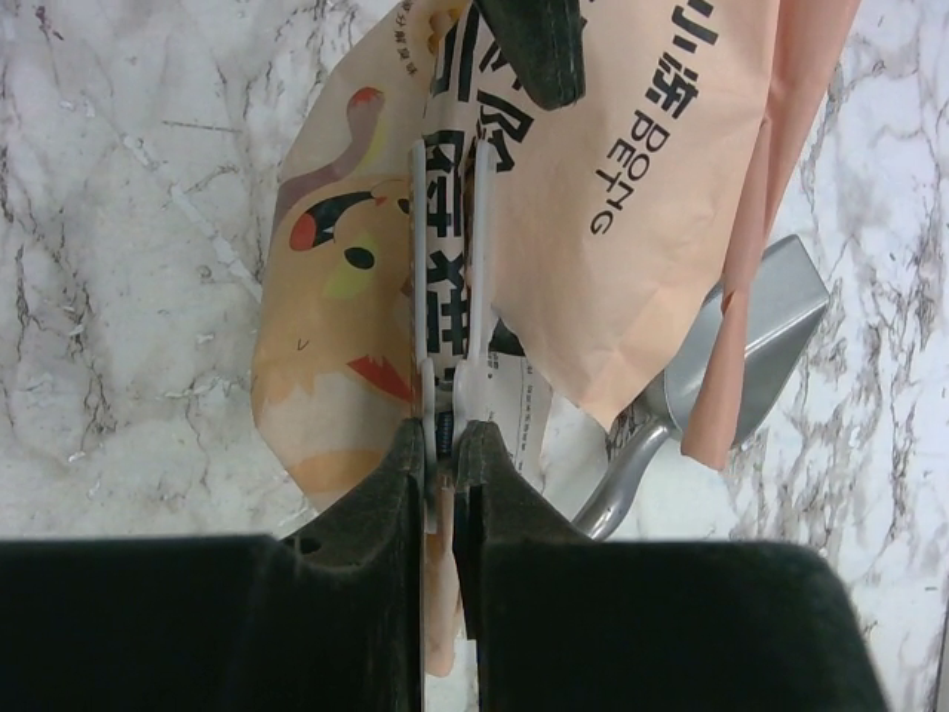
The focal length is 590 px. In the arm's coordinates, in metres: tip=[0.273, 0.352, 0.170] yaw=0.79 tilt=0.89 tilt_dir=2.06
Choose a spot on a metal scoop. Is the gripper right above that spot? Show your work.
Metal scoop: pixel (789, 292)
Going straight down, the gripper lands at: (450, 430)
Error right in the picture: about 0.254 m
Error up in the picture: about 0.048 m
Picture right, in the arm's axes = (cos(yaw), sin(yaw)) = (cos(0.79), sin(0.79)) = (0.704, 0.710)
Picture up, in the arm's axes = (-sin(yaw), cos(yaw)) = (-0.710, 0.704)
Move = error right * picture right + error up * picture up = 0.254 * (0.704, 0.710) + 0.048 * (-0.710, 0.704) = (0.145, 0.214) m
Goal = tip + move = (0.273, 0.352) + (0.145, 0.214) = (0.418, 0.566) m
Length of the move = sqrt(0.145^2 + 0.214^2) = 0.258 m
Lined up (within 0.02 m)? 0.258 >= 0.02, so no
